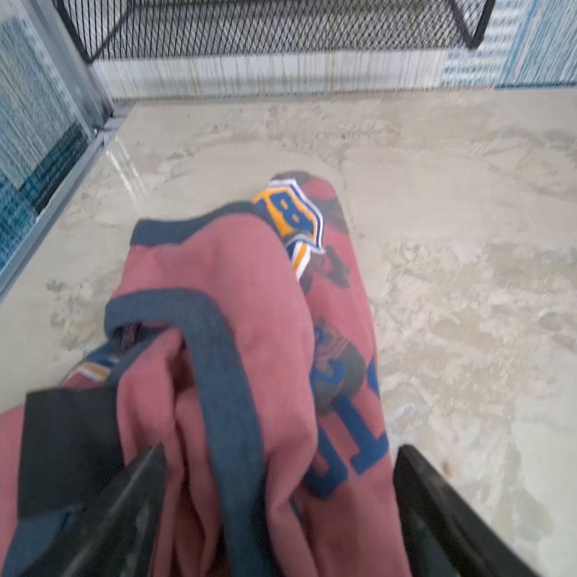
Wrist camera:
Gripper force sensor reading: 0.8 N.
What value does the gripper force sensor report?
The gripper force sensor reports 0.8 N.

How far across, left or right, is the spot located at (292, 214) from the jaws (metres)?
right: 0.010

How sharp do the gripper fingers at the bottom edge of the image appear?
The gripper fingers appear blurred and out of focus.

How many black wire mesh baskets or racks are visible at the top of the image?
One.

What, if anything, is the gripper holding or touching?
The gripper appears to be in contact with a reddish-pink fabric garment with dark blue trim, located between its fingers.

